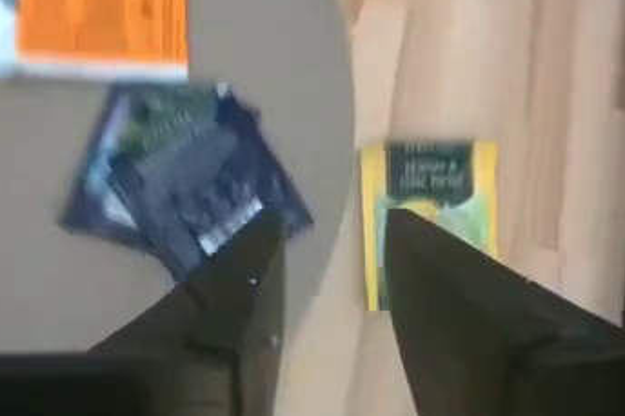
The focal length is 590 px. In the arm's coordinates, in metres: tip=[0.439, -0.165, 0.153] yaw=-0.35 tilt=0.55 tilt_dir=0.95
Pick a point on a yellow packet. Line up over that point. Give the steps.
Yellow packet: at (431, 195)
Spot straight below the gripper: (252, 233)
Gap right in the picture ≈ 0.082 m
Gap up in the picture ≈ 0.016 m
Picture right, in the arm's axes = (cos(yaw), sin(yaw)) = (cos(-0.35), sin(-0.35)) = (0.939, -0.343)
Picture up, in the arm's axes = (-sin(yaw), cos(yaw)) = (0.343, 0.939)
Move = gap right * picture right + gap up * picture up = 0.082 * (0.939, -0.343) + 0.016 * (0.343, 0.939) = (0.082, -0.013) m
Goal = tip + move = (0.439, -0.165) + (0.082, -0.013) = (0.521, -0.178) m
Length of the move = sqrt(0.082^2 + (-0.013)^2) = 0.083 m
Lined up before moving (within 0.02 m)? 0.083 >= 0.02, so no
